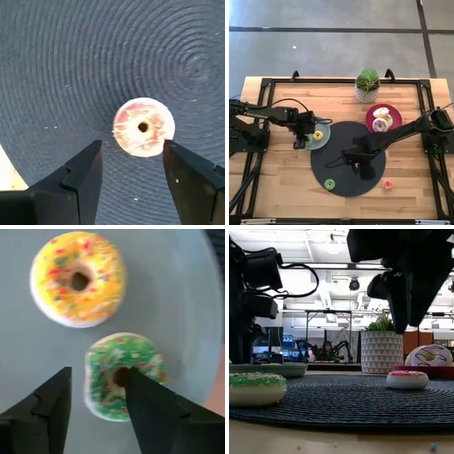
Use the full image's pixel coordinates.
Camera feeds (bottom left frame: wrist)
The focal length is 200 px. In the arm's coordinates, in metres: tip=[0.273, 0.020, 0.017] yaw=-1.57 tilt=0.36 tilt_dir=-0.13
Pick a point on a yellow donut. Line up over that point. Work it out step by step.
Yellow donut: at (77, 277)
Where the gripper would land: (102, 378)
Error right in the picture ≈ -0.013 m
Error up in the picture ≈ 0.055 m
Picture right, in the arm's axes = (cos(yaw), sin(yaw)) = (cos(-1.57), sin(-1.57)) = (0.001, -1.000)
Picture up, in the arm's axes = (-sin(yaw), cos(yaw)) = (1.000, 0.001)
Move = error right * picture right + error up * picture up = -0.013 * (0.001, -1.000) + 0.055 * (1.000, 0.001) = (0.055, 0.013) m
Target = tip + move = (0.273, 0.020) + (0.055, 0.013) = (0.328, 0.033) m
Length of the move = sqrt(0.055^2 + 0.013^2) = 0.057 m
Lined up to begin with (within 0.02 m)? 0.057 >= 0.02, so no
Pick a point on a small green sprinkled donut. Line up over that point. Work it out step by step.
Small green sprinkled donut: at (122, 376)
Where the gripper would land: (102, 378)
Error right in the picture ≈ 0.010 m
Error up in the picture ≈ 0.001 m
Picture right, in the arm's axes = (cos(yaw), sin(yaw)) = (cos(-1.57), sin(-1.57)) = (0.001, -1.000)
Picture up, in the arm's axes = (-sin(yaw), cos(yaw)) = (1.000, 0.001)
Move = error right * picture right + error up * picture up = 0.010 * (0.001, -1.000) + 0.001 * (1.000, 0.001) = (0.001, -0.010) m
Target = tip + move = (0.273, 0.020) + (0.001, -0.010) = (0.274, 0.010) m
Length of the move = sqrt(0.001^2 + (-0.010)^2) = 0.010 m
Lined up to begin with (within 0.02 m)? 0.010 < 0.02, so yes
